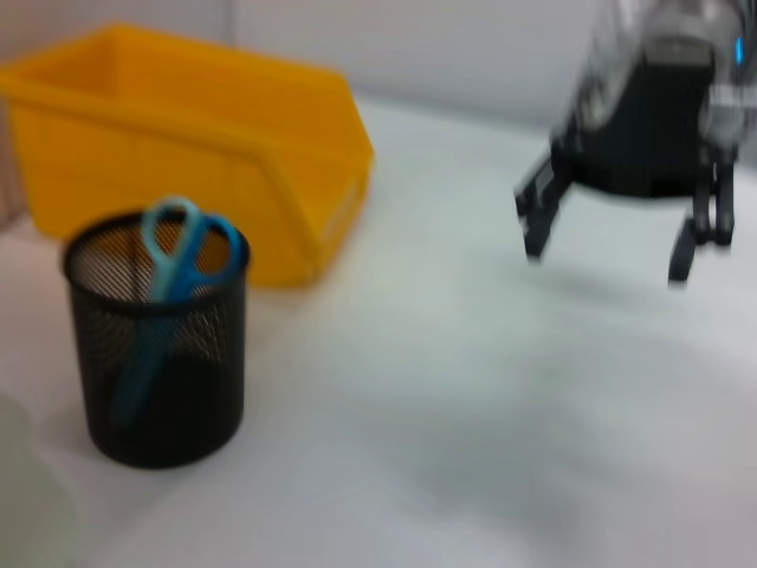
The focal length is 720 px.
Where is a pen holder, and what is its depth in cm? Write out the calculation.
Position in the image: (160, 343)
Opposite edges: (75, 337), (243, 345)
Size in the image = √((243 - 75)² + (345 - 337)²) = 168 px
True size ≈ 7.5 cm
Depth = focal length × true size / size in the image = 720 × 7.5 / 168 = 32.1 cm
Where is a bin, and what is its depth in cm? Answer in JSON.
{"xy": [179, 141], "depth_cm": 42.4}
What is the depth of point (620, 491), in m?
0.38
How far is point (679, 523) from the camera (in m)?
0.37
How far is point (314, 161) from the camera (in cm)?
54.7
